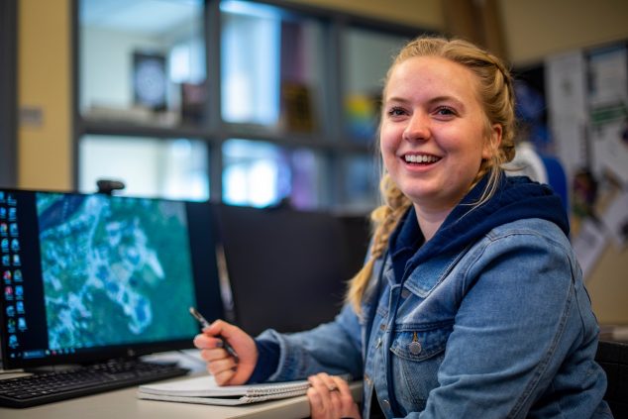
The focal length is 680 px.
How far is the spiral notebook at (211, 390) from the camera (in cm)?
125.7
